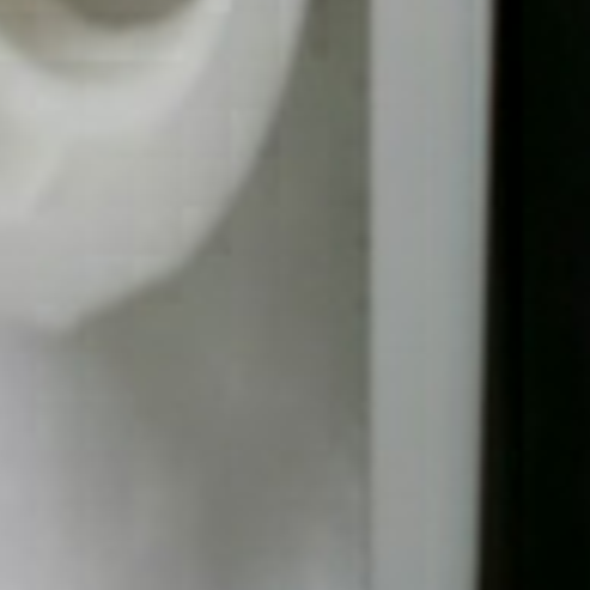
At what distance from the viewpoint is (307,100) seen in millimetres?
80

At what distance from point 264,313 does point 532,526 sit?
0.091 ft

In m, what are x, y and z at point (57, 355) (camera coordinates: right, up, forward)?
(-0.021, -0.003, 0.085)

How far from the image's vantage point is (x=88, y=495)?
88mm

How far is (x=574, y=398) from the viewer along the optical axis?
8.6 centimetres

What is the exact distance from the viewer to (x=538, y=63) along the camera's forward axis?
0.265 ft

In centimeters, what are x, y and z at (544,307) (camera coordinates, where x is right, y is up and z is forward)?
(2.2, -0.1, 8.5)

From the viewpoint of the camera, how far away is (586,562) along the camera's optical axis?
0.089m

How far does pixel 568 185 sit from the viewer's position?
0.083 meters

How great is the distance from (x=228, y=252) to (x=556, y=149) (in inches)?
1.13

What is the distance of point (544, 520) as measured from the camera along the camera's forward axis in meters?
0.089

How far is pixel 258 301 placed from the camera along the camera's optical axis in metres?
0.083

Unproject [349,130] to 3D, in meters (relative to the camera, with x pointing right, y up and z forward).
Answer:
(0.005, 0.008, 0.080)

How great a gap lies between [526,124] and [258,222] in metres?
0.023

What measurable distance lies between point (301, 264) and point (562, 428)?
26 millimetres

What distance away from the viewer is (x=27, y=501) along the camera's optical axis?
0.088 m
